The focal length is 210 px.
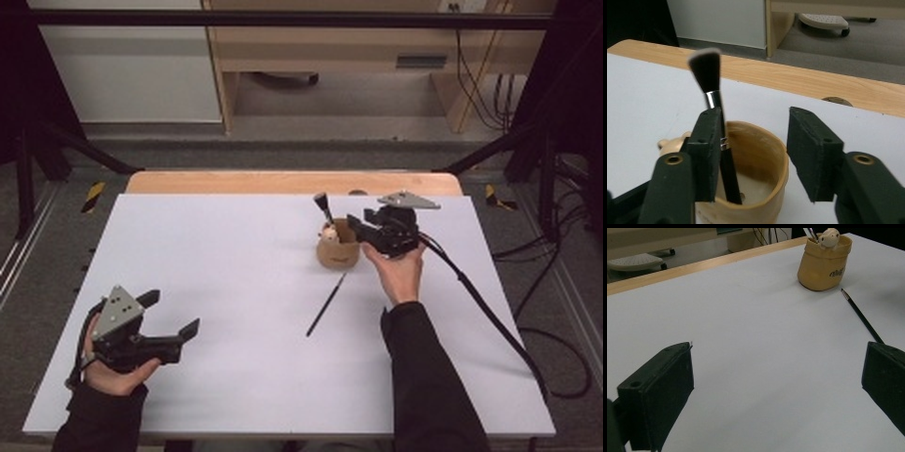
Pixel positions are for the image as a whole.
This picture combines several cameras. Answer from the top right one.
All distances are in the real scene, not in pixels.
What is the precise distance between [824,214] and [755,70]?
0.877 feet

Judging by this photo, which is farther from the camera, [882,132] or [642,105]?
[642,105]

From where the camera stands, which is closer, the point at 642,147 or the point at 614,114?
the point at 642,147

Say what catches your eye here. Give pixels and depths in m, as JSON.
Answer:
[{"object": "tan cup", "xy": [769, 155], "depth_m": 0.174}, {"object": "makeup brush", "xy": [712, 101], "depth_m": 0.151}]

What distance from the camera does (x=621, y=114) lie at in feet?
0.982

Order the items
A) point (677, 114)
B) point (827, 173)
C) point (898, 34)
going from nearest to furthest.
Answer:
point (827, 173), point (677, 114), point (898, 34)

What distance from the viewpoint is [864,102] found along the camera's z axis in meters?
0.319

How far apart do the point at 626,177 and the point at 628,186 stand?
13mm

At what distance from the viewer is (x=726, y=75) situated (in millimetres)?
383

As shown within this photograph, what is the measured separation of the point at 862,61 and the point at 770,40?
61.8 cm

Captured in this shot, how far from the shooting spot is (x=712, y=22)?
148.2cm

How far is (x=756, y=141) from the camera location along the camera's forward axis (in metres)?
0.174

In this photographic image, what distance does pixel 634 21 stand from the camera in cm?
125.2

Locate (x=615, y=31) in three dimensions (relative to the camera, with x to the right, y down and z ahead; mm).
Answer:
(-830, -474, 1173)

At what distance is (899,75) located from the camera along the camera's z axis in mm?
1339

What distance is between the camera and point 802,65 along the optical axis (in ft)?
4.775

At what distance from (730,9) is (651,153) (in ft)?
4.397

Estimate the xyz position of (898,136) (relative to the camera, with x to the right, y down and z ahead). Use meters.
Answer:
(0.157, 0.027, 0.250)
